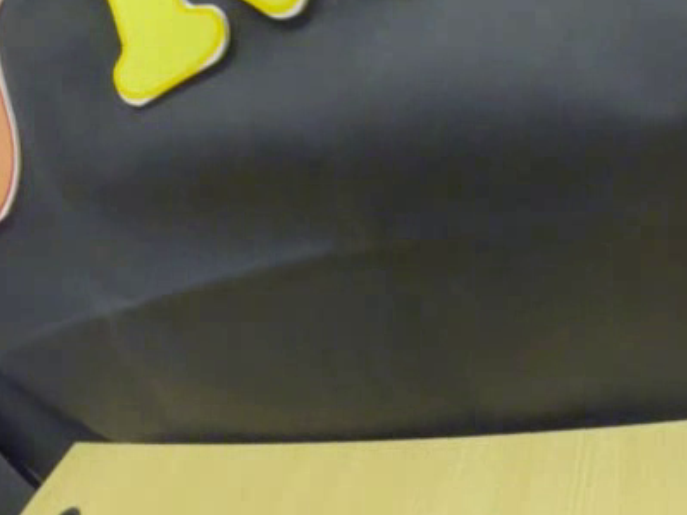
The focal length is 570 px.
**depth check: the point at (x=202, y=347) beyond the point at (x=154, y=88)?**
Yep

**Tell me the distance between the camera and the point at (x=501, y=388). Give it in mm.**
373 millimeters

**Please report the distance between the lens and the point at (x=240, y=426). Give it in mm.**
516 millimeters

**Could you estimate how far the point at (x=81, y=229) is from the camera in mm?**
464 millimeters

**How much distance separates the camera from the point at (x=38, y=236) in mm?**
492 millimeters

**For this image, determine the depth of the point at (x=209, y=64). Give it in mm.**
348 millimeters

